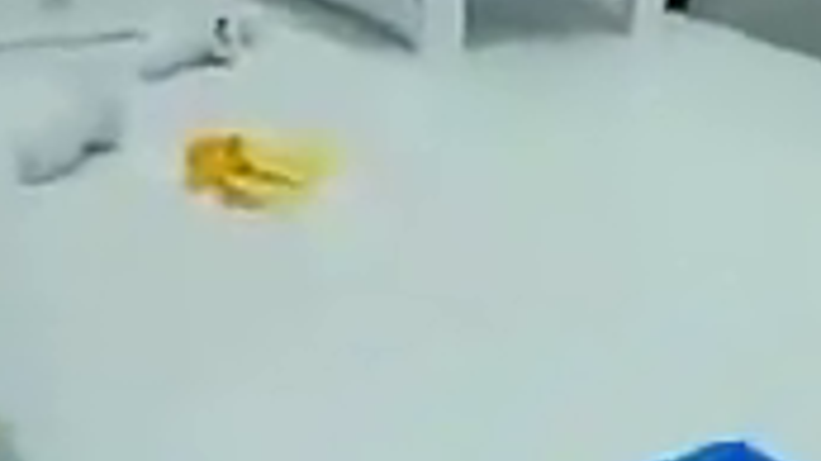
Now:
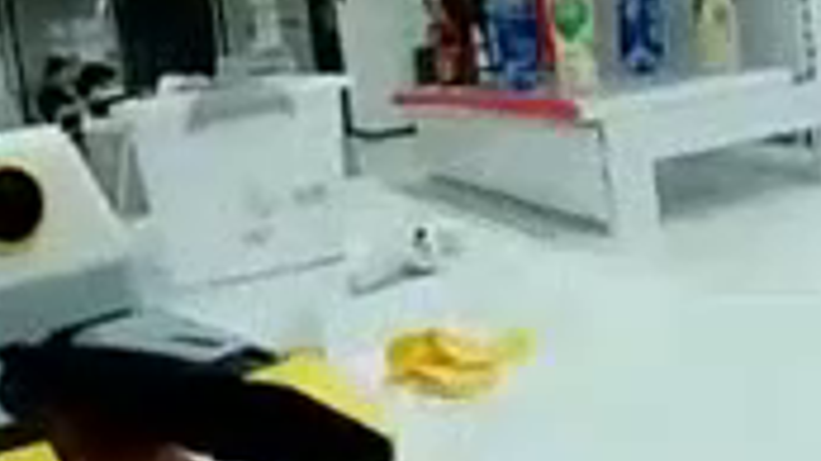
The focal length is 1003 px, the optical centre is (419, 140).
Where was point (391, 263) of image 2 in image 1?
[190, 50]
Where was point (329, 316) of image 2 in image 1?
[127, 105]
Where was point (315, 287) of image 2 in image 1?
[107, 64]
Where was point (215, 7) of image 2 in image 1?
out of view
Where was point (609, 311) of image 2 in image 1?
[410, 137]
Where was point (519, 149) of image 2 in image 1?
out of view
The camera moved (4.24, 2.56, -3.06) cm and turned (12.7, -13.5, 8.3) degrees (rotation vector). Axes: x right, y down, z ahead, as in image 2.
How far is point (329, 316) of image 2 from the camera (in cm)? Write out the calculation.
Same point in image 1: (127, 105)
Lens distortion: too large to triangulate
Estimated depth ≈ 101.7 cm
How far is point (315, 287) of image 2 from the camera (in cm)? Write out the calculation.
Same point in image 1: (107, 64)
Lens distortion: too large to triangulate
Estimated depth ≈ 114.3 cm
